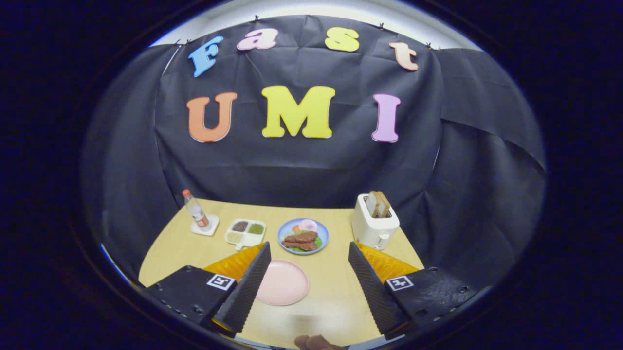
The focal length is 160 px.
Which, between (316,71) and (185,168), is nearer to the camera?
(316,71)

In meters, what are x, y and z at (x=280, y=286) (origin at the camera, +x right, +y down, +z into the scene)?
(-0.110, 0.385, 0.370)

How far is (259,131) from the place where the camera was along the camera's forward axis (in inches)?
28.82

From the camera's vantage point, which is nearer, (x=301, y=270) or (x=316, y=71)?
(x=301, y=270)

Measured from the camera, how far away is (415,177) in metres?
0.896

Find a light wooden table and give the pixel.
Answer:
(335, 296)

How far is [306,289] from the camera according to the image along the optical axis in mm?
355

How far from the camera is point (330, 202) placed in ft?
3.143

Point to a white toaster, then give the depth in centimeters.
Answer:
[373,226], 47.0 centimeters

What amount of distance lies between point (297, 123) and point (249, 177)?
43.0cm

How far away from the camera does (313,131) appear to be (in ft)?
2.503

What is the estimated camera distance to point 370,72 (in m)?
0.610

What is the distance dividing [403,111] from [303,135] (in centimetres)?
59.9

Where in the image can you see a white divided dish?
(244, 233)

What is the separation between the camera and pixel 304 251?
52.1cm

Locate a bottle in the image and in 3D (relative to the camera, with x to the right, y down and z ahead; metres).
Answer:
(196,209), at (-0.475, 0.137, 0.477)

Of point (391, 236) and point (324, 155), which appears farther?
point (324, 155)

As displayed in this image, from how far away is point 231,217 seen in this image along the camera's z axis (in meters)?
0.670

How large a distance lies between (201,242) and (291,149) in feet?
2.223

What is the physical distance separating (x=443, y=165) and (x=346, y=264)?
889 mm

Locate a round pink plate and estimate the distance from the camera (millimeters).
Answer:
(284, 282), 387 millimeters

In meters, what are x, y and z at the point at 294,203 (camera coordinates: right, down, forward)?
(-0.130, 0.171, 0.933)
